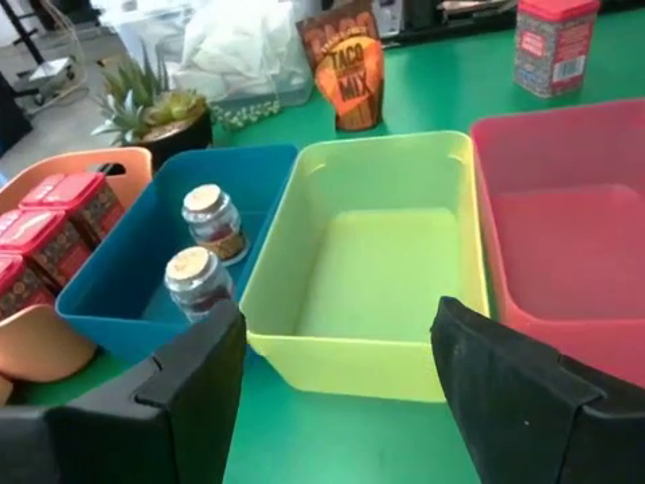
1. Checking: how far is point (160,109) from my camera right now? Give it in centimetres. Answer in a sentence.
The camera sees point (160,109) at a depth of 45.2 centimetres.
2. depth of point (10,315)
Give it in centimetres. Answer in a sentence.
Looking through the camera, point (10,315) is about 28.3 centimetres away.
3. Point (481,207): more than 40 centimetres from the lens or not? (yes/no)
no
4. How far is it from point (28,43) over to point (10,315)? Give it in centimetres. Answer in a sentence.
From point (28,43) to point (10,315) it is 493.3 centimetres.
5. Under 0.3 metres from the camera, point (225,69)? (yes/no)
no
